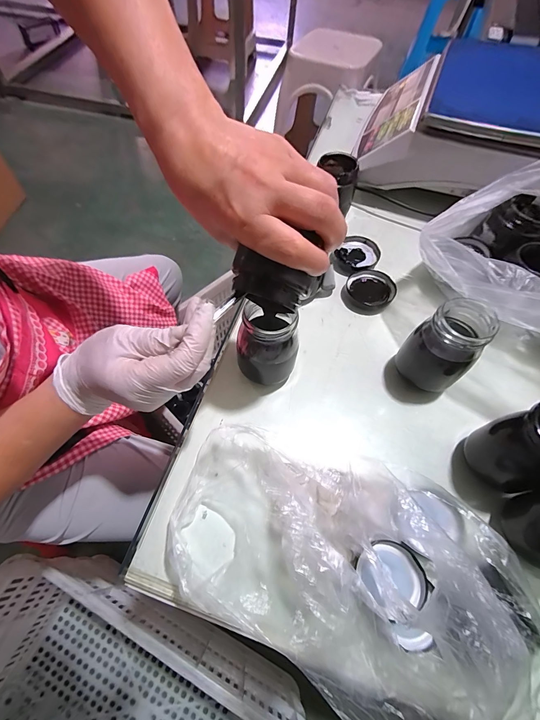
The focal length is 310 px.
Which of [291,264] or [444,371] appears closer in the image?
[291,264]

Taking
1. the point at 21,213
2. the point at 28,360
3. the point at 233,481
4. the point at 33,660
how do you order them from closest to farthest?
the point at 233,481 → the point at 28,360 → the point at 33,660 → the point at 21,213

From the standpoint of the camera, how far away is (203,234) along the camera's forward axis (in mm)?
1517

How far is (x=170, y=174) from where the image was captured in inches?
9.36

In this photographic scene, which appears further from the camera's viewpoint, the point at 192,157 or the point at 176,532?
the point at 176,532

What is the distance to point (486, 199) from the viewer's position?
16.26 inches

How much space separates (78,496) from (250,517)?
217mm

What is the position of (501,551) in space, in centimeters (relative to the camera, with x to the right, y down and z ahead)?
(18.0, 15.4, 24.5)

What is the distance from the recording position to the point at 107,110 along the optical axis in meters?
2.16

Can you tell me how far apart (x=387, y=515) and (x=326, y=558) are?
0.07 metres

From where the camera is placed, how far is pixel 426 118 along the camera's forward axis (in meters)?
0.48

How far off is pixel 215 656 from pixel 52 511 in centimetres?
49.6

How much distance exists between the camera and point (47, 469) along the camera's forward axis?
1.100ft

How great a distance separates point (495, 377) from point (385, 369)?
0.13 meters

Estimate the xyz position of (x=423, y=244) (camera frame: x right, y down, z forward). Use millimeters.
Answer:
(167, -122, 389)

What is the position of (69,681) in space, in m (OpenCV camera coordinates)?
(-0.457, 0.733, 0.582)

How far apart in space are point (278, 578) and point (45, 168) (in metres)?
2.43

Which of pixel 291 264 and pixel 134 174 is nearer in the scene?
pixel 291 264

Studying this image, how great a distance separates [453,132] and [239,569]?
0.59m

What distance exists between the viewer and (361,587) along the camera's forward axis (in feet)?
0.77

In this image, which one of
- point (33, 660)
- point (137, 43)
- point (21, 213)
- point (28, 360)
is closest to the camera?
point (137, 43)

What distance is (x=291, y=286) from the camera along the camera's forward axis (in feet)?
0.79

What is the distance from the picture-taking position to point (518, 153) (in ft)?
1.55
